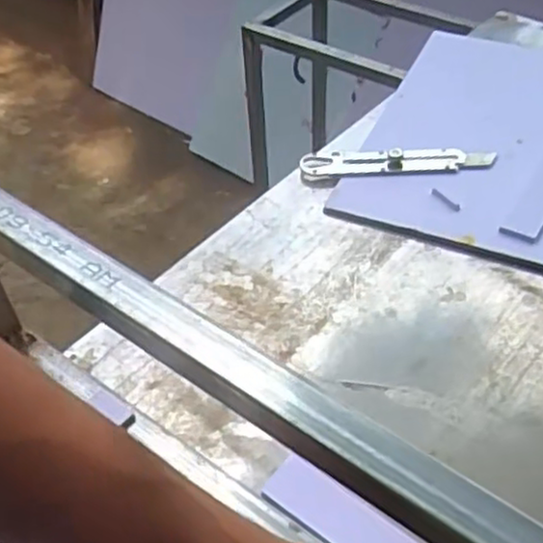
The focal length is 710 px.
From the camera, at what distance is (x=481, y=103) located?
617mm

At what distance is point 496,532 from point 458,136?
42.2cm

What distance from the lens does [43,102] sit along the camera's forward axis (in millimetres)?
2015

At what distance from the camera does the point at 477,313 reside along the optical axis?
0.47 metres

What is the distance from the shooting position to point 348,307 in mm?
485

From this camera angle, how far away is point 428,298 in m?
0.48

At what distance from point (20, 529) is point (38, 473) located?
0.083ft

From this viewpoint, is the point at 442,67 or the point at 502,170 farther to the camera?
the point at 442,67

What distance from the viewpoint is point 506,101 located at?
618 mm

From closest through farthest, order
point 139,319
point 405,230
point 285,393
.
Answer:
point 285,393 < point 139,319 < point 405,230

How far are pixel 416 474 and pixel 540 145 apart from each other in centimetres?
41.7

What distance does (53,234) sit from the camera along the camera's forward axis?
324 mm

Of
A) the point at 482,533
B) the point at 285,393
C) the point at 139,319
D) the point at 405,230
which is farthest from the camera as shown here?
the point at 405,230

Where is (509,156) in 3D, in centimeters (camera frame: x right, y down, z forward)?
(19.2, -9.2, 56.7)

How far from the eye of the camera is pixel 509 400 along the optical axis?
422mm

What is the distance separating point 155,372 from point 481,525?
10.95 inches

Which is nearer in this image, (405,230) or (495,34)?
(405,230)

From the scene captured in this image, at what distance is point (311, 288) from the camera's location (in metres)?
0.50

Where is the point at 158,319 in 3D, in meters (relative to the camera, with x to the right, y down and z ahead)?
(-0.045, 0.020, 0.287)

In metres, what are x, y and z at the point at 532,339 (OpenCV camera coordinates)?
(0.170, 0.044, 0.451)

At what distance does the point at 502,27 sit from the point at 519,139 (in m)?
0.20

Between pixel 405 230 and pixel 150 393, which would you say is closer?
pixel 150 393

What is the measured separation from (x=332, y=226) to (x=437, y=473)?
0.32 m
